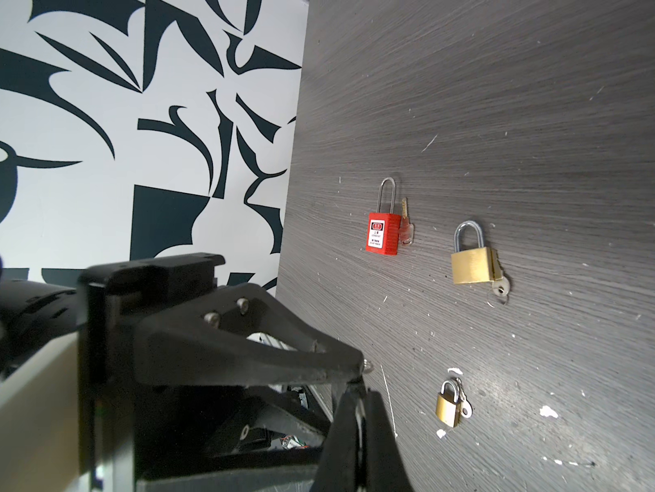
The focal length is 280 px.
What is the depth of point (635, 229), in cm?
16.1
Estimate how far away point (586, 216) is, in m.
0.18
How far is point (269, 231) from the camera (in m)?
0.72
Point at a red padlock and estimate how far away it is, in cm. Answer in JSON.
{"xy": [385, 222], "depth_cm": 32.0}
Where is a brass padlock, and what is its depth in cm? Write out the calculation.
Position in the image: (475, 263)
Endpoints: (473, 221), (478, 282)
Size in the image = √((478 - 473)² + (282 - 221)²) = 61 px
Real size ≈ 5.0 cm
Depth = focal length × real size / size in the image = 280 × 5.0 / 61 = 23.0 cm
